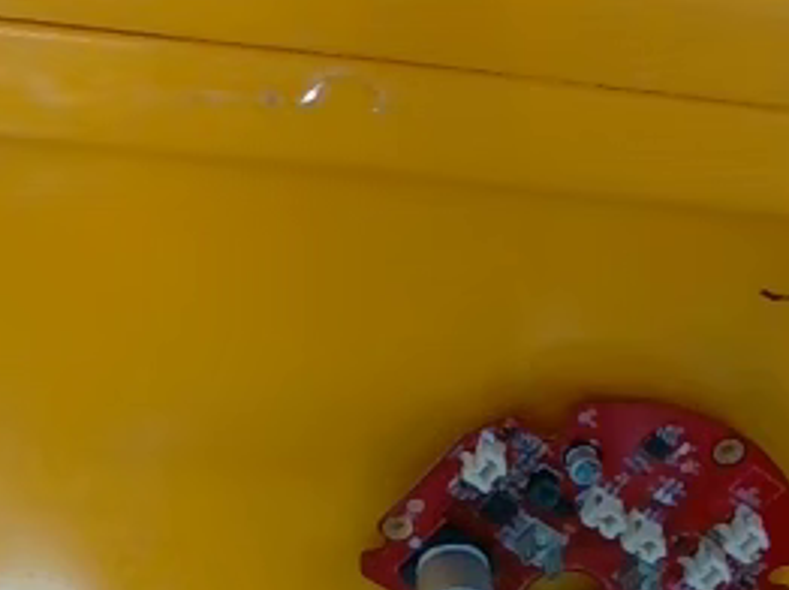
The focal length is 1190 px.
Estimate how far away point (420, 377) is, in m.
0.244
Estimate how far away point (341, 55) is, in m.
0.155
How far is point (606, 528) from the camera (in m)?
0.242
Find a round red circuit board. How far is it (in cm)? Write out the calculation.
Pixel: (691, 516)
Edges: (372, 550), (772, 571)
Size in the image = √((772 - 372)² + (571 - 550)²) = 401 px
Physical size ≈ 8.6 cm
Depth = focal length · physical size / size in the image = 1190 · 8.6 / 401 = 25.5 cm
